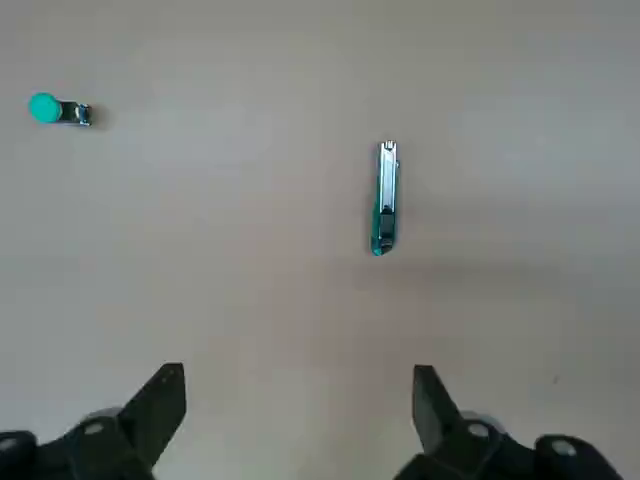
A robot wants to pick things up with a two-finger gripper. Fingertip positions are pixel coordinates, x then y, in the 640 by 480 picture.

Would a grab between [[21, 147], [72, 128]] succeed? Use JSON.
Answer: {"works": false, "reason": "slips"}

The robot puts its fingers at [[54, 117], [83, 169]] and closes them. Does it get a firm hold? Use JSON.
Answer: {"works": false, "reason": "finger_hits_object"}

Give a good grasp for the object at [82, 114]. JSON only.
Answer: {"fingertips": [[60, 89], [63, 132]]}

